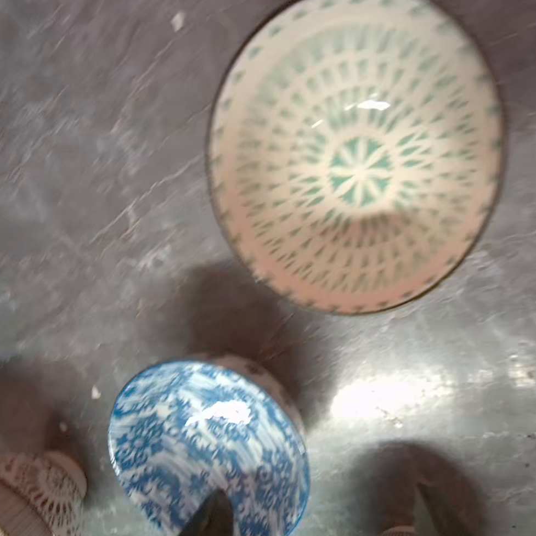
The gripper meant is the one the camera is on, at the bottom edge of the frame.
### To get the tool pointing straight at the cream lattice bowl located at (355, 141), which way do I go and by how much?
1 inch right and 3 inches up, then it's aligned.

### I'm aiming for the blue-white scroll-patterned bowl located at (206, 427): left or right from here?
Left.

### how far forward must the claw go to be level with the cream lattice bowl located at (355, 141)
The cream lattice bowl located at (355, 141): 6 inches.

